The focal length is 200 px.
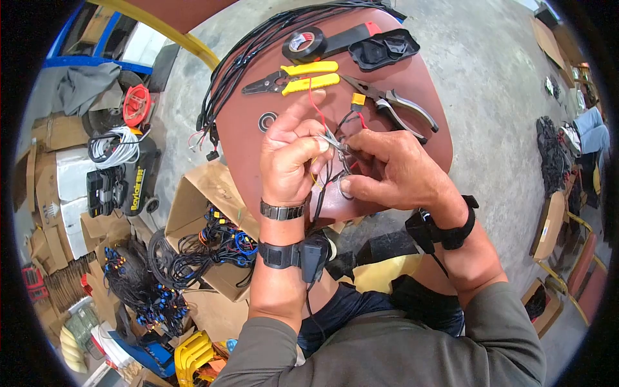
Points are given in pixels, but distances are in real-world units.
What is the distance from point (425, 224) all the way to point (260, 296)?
10.96 inches

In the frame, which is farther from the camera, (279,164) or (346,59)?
(346,59)

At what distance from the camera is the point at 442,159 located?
0.865 feet

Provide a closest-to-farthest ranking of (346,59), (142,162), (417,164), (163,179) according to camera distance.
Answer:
(417,164) < (346,59) < (142,162) < (163,179)

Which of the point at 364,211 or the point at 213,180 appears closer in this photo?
the point at 364,211

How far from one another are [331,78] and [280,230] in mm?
235

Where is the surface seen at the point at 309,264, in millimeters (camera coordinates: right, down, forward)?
(-6, 93, 262)

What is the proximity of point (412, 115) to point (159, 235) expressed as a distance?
1.433 metres

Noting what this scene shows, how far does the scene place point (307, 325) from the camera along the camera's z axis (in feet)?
1.226

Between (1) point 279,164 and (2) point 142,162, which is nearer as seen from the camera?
(1) point 279,164

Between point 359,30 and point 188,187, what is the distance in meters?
0.667

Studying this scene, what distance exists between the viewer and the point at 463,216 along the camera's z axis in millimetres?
197

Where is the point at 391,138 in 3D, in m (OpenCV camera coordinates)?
(0.080, -0.060, 0.189)

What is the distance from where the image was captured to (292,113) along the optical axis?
0.671 ft

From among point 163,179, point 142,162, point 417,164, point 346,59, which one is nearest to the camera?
point 417,164

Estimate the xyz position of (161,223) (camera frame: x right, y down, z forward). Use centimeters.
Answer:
(-104.0, 17.8, 103.9)

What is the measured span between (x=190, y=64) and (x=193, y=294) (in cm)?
133.6

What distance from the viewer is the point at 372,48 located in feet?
0.774

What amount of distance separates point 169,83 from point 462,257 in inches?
55.73

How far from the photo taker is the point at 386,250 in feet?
2.092

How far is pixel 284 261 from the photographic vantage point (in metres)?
0.267

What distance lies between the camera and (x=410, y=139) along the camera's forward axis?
0.193m

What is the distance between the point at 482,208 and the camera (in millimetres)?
664
